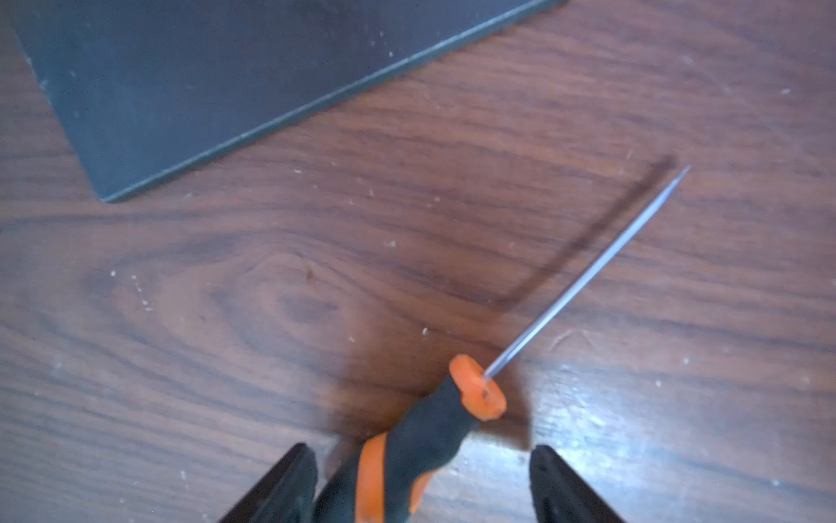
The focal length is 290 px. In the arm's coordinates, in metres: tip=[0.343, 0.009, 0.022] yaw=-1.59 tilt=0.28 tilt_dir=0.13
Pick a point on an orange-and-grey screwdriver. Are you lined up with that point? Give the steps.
Orange-and-grey screwdriver: at (375, 487)
Going straight down, the gripper lands at: (418, 448)
Error right in the picture ≈ -0.011 m
Error up in the picture ≈ -0.001 m
Picture right, in the arm's axes = (cos(yaw), sin(yaw)) = (cos(-1.59), sin(-1.59)) = (-0.019, -1.000)
Picture up, in the arm's axes = (-sin(yaw), cos(yaw)) = (1.000, -0.019)
Move = error right × picture right + error up × picture up = -0.011 × (-0.019, -1.000) + (-0.001) × (1.000, -0.019) = (-0.001, 0.011) m
New position = tip + move = (0.343, 0.009) + (-0.001, 0.011) = (0.342, 0.020) m
Distance to move = √((-0.001)² + 0.011²) = 0.011 m
Lined up (within 0.02 m)? 0.011 < 0.02, so yes
